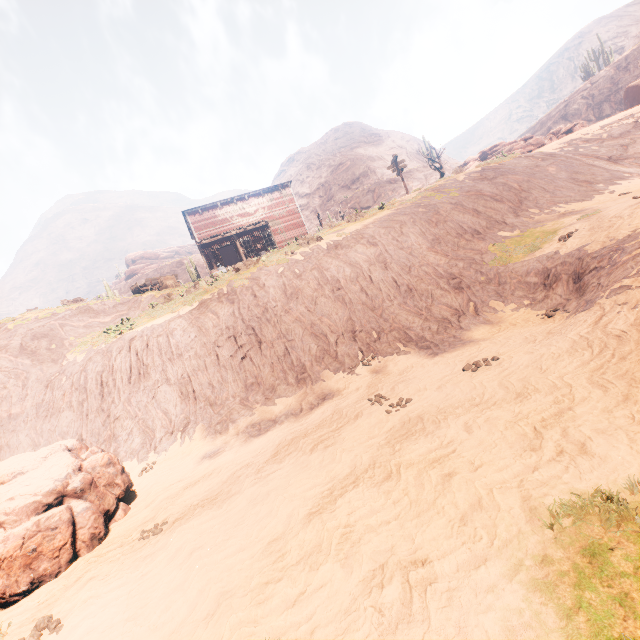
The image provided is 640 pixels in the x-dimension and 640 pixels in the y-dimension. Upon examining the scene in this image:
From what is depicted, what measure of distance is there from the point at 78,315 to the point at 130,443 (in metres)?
12.1

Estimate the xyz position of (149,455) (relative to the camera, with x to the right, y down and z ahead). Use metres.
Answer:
(-5.44, 4.32, 10.20)

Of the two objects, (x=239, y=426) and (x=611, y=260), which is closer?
(x=611, y=260)

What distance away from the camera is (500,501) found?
3.51 m

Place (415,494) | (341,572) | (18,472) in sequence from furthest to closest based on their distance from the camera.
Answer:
(18,472)
(415,494)
(341,572)

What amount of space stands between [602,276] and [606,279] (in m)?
0.27

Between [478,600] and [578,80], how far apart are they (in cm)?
10239

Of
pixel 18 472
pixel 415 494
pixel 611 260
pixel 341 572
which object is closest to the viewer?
pixel 341 572

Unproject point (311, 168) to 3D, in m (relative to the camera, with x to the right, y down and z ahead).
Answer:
(-1.70, -30.30, 64.00)

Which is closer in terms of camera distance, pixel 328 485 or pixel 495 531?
pixel 495 531

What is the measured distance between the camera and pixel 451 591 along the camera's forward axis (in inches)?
111

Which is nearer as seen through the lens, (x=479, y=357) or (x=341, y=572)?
(x=341, y=572)

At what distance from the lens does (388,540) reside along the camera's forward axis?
3.60 metres

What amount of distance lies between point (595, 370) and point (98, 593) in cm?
844

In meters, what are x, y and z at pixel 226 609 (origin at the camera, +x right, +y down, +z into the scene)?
(-1.04, 3.22, 3.56)

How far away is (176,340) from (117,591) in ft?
28.6

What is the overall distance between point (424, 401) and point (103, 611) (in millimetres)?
6114

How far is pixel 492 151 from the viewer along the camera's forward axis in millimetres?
31156

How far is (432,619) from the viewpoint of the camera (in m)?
2.64

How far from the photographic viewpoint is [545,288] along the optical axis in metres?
9.90

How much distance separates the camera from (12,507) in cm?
587

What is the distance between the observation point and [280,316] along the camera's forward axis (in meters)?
12.5

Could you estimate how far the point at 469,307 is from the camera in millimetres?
11406
